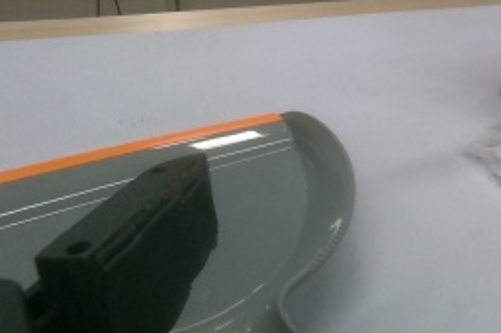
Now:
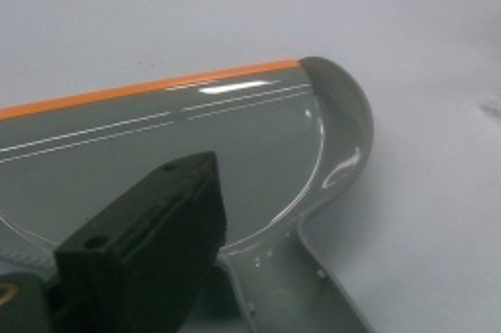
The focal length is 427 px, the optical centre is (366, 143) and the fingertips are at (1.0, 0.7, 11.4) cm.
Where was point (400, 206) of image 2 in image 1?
[385, 265]
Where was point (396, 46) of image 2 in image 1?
[375, 95]
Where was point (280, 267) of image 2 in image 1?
out of view
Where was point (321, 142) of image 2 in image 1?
[305, 199]
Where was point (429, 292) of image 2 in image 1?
out of view
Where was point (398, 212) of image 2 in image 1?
[383, 272]
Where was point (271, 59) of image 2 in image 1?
[253, 114]
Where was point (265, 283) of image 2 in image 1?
out of view
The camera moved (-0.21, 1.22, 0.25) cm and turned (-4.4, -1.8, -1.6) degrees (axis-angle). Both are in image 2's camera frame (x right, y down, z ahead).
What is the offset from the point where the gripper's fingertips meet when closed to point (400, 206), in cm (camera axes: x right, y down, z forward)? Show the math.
Same point in image 1: (385, 265)
Lens distortion: small
With the camera's turn undone = (385, 265) rotated by (4.4, 1.8, 1.6) degrees = (395, 231)
Disparity in y = 231 - 206 = 25 px
Pixels from centre = 231 - 143 = 88 px
Depth = (focal length * move down - pixels from centre * move ahead) / disparity = (427 * 1.22 - 88 * 0.25) / 25 = (520.94 - 22) / 25 = 498.94 / 25 = 20.0 cm
Right of the camera = (x - centre x) * depth / focal length = (400 - 366) * 20.0 / 427 = 1.6 cm
Down from the camera = (y - centre y) * depth / focal length = (206 - 143) * 20.0 / 427 = 3.0 cm
Offset = (right, down, depth) - fingertips = (1.6, 3.0, 20.0) - (1.0, 0.7, 11.4) = (0.6, 2.3, 8.6) cm
Between the fingers? no
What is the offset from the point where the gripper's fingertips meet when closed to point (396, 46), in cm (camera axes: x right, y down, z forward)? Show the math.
Same point in image 1: (375, 95)
Lens distortion: small
With the camera's turn undone = (375, 95) rotated by (4.4, 1.8, 1.6) degrees = (390, 62)
Disparity in y = 62 - 46 = 16 px
Pixels from centre = 62 - 143 = -81 px
Depth = (focal length * move down - pixels from centre * move ahead) / disparity = (427 * 1.22 - (-81) * 0.25) / 16 = (520.94 - (-20.25)) / 16 = 541.19 / 16 = 33.8 cm
Right of the camera = (x - centre x) * depth / focal length = (396 - 366) * 33.8 / 427 = 2.4 cm
Down from the camera = (y - centre y) * depth / focal length = (46 - 143) * 33.8 / 427 = -7.7 cm
Offset = (right, down, depth) - fingertips = (2.4, -7.7, 33.8) - (1.0, 0.7, 11.4) = (1.4, -8.4, 22.4) cm
Between the fingers? no
